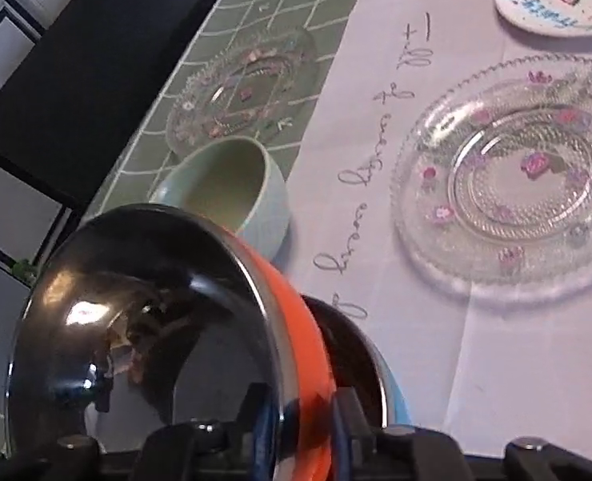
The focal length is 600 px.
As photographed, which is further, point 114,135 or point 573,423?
point 114,135

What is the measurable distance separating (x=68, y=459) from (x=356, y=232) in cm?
26.4

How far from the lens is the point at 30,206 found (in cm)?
188.5

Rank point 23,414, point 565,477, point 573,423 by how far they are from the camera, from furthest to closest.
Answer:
point 573,423 → point 23,414 → point 565,477

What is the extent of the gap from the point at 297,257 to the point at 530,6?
0.22 metres

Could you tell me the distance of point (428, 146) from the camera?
13.26 inches

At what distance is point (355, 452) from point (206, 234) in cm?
7.8

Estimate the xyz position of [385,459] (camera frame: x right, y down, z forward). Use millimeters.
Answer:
(15, 37, 95)

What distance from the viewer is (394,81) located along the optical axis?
15.54 inches

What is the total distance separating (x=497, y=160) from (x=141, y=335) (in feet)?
0.68

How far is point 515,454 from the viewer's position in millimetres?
86

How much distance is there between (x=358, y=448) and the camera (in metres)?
0.10

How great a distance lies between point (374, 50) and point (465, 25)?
2.81 inches

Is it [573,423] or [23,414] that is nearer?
[23,414]

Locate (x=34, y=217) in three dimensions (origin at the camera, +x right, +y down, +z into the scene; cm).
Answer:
(-88.5, -8.2, 189.6)

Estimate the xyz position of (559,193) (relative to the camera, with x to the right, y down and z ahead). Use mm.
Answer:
(128, -24, 272)

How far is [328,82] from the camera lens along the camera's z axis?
436mm

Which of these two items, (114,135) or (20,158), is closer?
(20,158)

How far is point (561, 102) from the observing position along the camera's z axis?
30.2 centimetres

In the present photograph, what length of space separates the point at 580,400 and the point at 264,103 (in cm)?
33.3

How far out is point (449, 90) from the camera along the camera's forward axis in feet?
1.18

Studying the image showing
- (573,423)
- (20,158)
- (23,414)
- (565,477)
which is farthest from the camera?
(20,158)

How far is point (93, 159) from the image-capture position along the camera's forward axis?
0.55m
